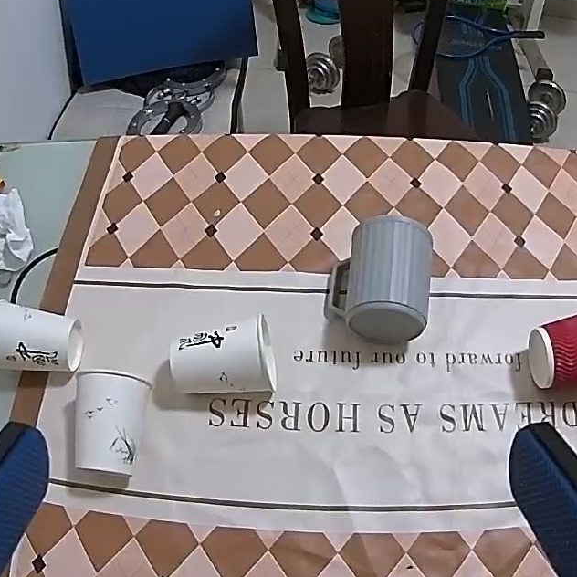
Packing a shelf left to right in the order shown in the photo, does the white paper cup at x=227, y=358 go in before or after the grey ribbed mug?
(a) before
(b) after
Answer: a
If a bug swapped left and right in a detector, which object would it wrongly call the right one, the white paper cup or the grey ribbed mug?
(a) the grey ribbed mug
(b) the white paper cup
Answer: b
